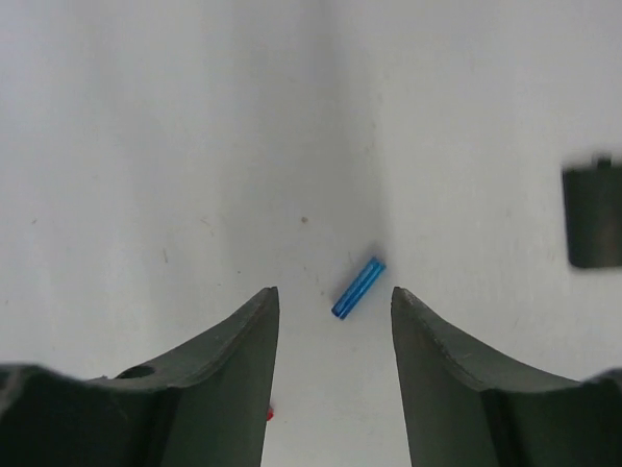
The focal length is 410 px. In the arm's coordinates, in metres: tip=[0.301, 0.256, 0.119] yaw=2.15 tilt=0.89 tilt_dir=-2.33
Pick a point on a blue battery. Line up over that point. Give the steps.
Blue battery: at (362, 284)
Going straight down, the gripper lands at: (383, 275)
Error right in the image ≈ -0.013 m
Error up in the image ≈ -0.005 m
Image right, in the arm's axes = (cos(yaw), sin(yaw)) = (cos(2.15), sin(2.15)) = (-0.547, 0.837)
Image up, in the arm's axes = (-sin(yaw), cos(yaw)) = (-0.837, -0.547)
Move = error right * image right + error up * image up = -0.013 * (-0.547, 0.837) + (-0.005) * (-0.837, -0.547) = (0.011, -0.008) m
Goal = tip + move = (0.301, 0.256) + (0.011, -0.008) = (0.312, 0.248) m
Distance to move = sqrt(0.011^2 + (-0.008)^2) = 0.014 m
Lined up before moving (within 0.02 m)? 0.014 < 0.02, so yes
